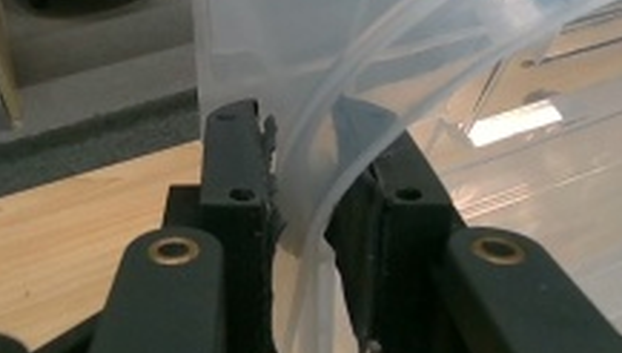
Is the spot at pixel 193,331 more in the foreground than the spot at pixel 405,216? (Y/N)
Y.
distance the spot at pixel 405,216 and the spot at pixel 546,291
0.7 in.
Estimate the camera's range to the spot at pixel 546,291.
2.9 in.
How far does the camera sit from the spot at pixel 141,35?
66.1 in.
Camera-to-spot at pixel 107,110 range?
57.1 in.
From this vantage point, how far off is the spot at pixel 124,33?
66.8 in.
